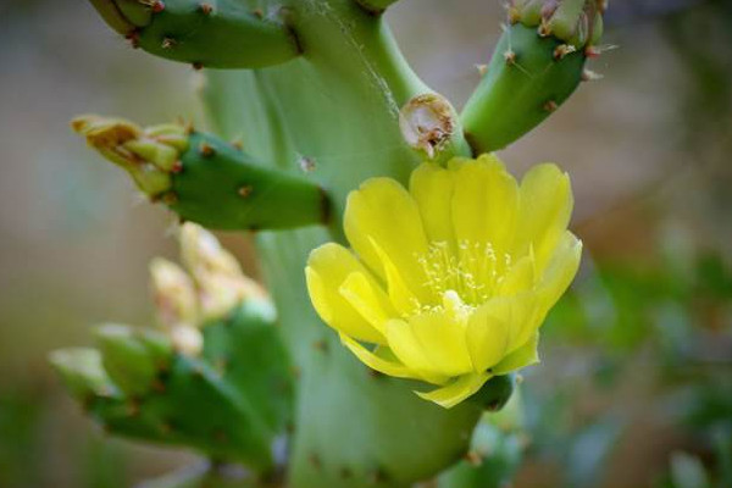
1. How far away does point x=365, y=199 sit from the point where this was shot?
Approximately 13.4 inches.
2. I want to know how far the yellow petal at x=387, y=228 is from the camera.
13.4 inches or so.
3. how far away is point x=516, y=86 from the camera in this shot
Maybe 13.5 inches.
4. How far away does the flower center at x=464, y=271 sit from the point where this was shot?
Approximately 13.4 inches.
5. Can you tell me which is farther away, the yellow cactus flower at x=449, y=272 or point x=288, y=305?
I'd go with point x=288, y=305.
